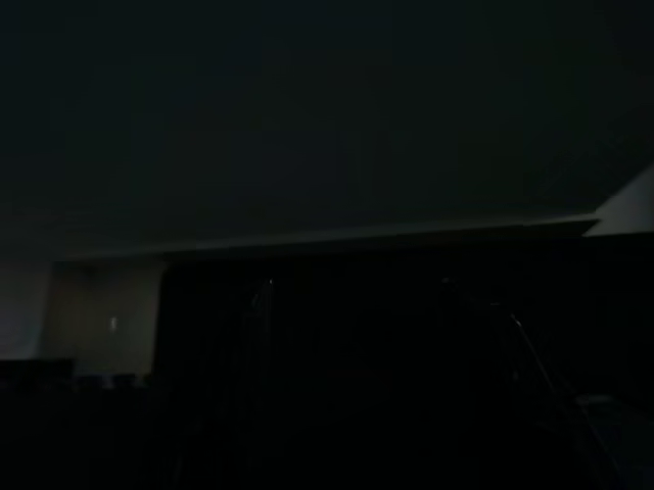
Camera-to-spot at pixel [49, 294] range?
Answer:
Approx. 32.2 inches
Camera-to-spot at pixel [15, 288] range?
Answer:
Approx. 31.6 inches
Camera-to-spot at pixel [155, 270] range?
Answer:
Approx. 32.8 inches
